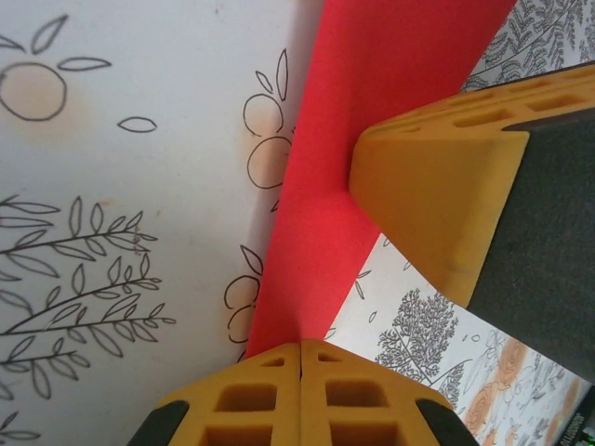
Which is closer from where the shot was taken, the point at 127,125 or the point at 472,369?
the point at 127,125

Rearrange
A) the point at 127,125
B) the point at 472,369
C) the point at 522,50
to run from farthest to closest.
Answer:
1. the point at 472,369
2. the point at 522,50
3. the point at 127,125

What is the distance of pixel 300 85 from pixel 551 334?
0.070 meters

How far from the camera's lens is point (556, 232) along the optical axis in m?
0.060

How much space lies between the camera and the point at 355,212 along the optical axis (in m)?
0.095

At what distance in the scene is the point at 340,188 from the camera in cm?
9.0

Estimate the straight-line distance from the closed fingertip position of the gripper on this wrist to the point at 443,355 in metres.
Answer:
0.084

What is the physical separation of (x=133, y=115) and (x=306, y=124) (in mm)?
35

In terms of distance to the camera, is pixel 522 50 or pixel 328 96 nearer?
pixel 328 96

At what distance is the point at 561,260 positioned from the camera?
6.2 centimetres

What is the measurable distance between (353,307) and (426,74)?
0.219 feet

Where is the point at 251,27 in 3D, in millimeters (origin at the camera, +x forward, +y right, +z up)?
(71, -8, 38)

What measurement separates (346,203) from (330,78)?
0.030 metres

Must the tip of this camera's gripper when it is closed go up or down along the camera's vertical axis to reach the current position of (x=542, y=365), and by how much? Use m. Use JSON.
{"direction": "down", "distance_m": 0.061}

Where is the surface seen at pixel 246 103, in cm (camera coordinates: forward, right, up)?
(7.3, -0.9, 2.4)

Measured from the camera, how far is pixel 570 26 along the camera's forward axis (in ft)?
0.531

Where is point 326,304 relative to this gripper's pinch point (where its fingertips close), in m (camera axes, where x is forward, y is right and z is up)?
(0.004, 0.007, 0.013)

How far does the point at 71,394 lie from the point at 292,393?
0.039 metres

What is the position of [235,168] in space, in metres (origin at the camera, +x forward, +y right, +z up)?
(0.074, -0.012, 0.011)

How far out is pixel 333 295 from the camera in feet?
0.322

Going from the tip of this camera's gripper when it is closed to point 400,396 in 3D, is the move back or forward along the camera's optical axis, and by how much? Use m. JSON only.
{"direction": "back", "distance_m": 0.030}

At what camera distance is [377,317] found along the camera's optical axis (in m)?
0.115

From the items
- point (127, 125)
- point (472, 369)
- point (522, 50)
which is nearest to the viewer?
point (127, 125)

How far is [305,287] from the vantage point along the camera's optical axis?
91mm

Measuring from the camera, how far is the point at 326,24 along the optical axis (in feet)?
0.249

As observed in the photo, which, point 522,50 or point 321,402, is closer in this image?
point 321,402
